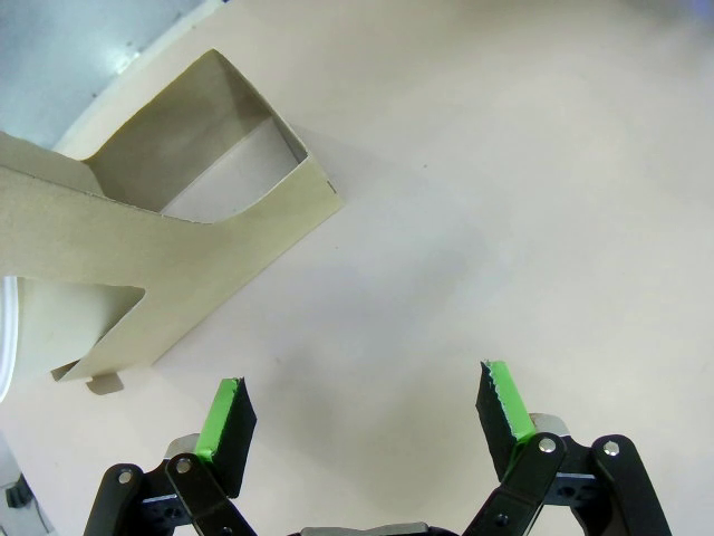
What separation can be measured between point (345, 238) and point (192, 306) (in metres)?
0.103

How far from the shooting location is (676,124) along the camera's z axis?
0.727 feet

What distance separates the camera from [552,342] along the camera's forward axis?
0.227 meters

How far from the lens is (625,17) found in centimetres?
23.2

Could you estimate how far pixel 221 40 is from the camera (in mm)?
276

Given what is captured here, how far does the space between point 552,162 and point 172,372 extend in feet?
0.967

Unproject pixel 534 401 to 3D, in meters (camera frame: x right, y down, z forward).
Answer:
(0.110, 0.079, 0.226)

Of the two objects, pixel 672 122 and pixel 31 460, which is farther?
pixel 31 460

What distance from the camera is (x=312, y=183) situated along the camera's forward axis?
204 mm

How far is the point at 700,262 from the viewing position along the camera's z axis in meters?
0.213

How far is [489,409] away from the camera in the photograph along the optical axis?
117 millimetres

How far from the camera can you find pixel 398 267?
0.244m

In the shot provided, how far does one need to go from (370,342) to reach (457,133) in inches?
5.65

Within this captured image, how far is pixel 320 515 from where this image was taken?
0.238 metres

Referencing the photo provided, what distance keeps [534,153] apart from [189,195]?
0.237 m

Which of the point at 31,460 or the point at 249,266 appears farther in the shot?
the point at 31,460

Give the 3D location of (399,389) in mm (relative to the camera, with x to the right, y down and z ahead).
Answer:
(26, 70, 238)

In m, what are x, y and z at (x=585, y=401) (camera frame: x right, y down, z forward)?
(0.145, 0.081, 0.221)

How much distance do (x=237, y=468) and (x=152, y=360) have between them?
6.98 inches

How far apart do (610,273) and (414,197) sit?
0.450 feet
